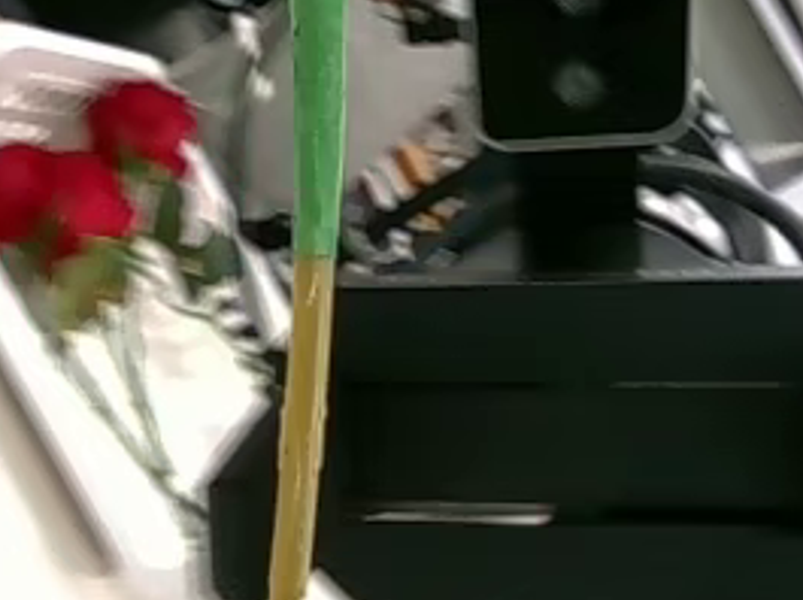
Looking at the picture, what's the actual width of the red flower at column 131, row 122 in centimeters? Leave out the unit. 8.3
Need depth of the red flower at column 131, row 122 from the camera. Answer in centimeters. Leave out the unit. 88.9
